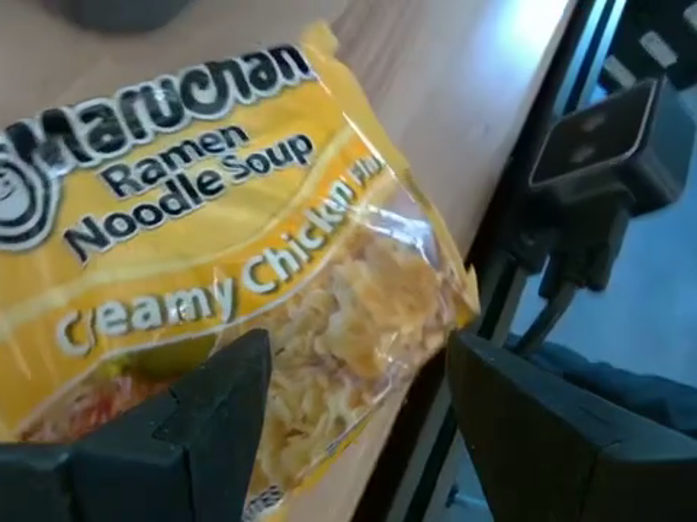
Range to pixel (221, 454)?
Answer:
I'd estimate 6.9 centimeters.
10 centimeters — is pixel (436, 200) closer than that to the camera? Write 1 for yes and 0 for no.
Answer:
0
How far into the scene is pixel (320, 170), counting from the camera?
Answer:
Estimated at 14.4 centimeters.
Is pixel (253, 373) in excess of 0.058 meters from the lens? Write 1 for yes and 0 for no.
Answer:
1
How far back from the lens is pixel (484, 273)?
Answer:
About 20.3 centimeters from the camera.
